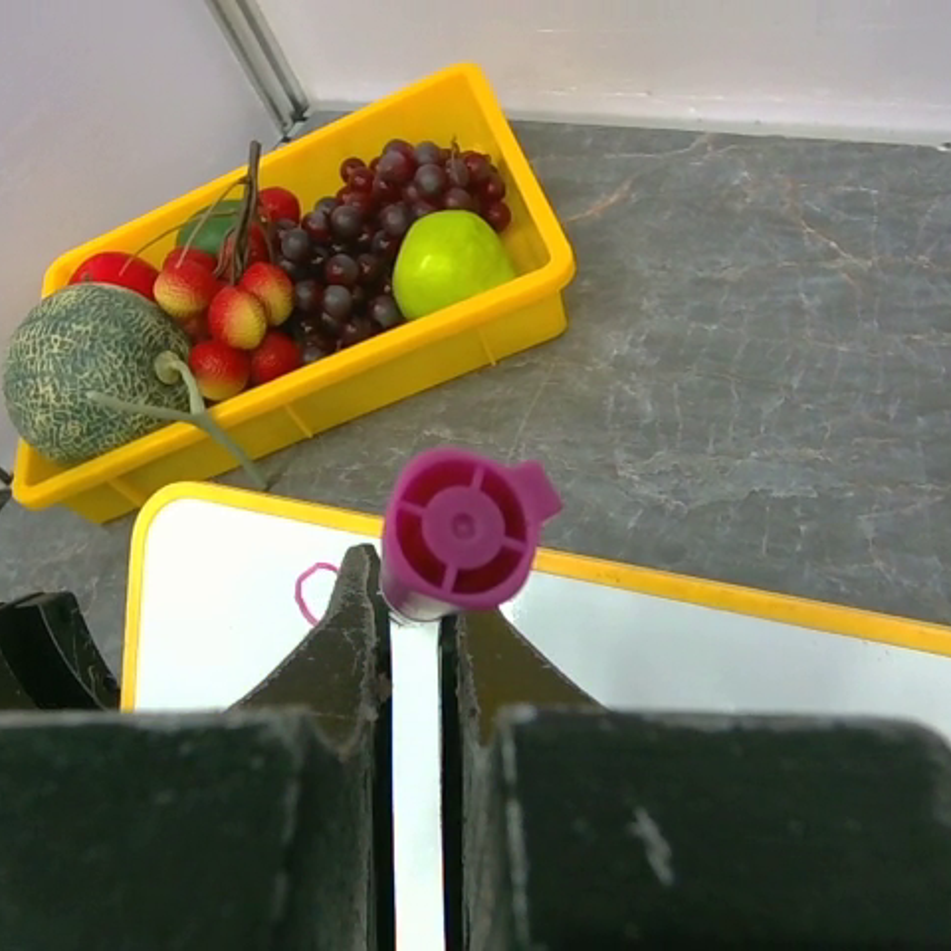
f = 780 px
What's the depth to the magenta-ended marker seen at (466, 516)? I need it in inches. about 3in
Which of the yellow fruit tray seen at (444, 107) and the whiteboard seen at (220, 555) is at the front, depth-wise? the whiteboard
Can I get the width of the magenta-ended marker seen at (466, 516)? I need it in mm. about 15mm
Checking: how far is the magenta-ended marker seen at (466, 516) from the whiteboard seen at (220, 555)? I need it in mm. about 186mm
